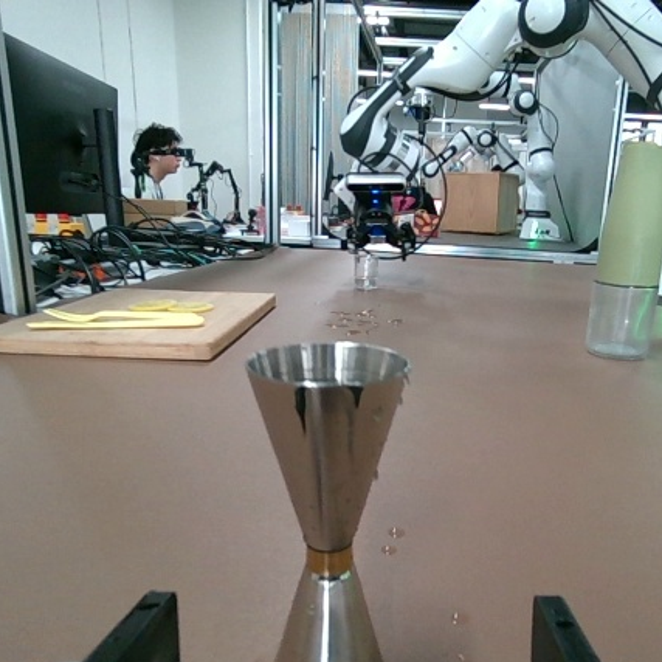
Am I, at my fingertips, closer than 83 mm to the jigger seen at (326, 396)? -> yes
